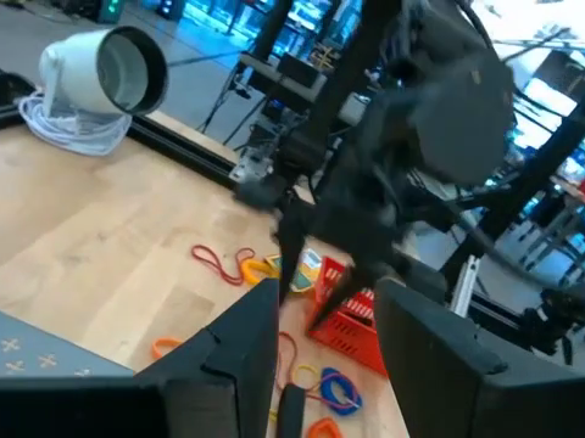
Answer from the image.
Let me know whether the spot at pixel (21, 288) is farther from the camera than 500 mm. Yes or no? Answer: No
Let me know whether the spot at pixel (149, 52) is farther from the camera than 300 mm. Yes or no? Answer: Yes
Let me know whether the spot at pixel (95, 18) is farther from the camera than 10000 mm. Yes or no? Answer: No
